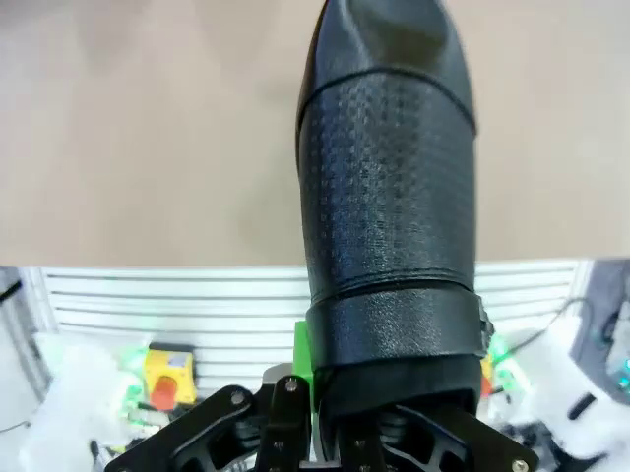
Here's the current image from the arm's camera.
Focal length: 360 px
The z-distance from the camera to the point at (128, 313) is 19.9 inches.
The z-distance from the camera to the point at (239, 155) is 12.2 inches.
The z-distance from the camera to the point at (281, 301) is 20.5 inches.
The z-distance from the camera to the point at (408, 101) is 4.3 inches.
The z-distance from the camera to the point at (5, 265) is 12.5 inches.
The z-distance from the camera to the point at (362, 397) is 3.7 inches.
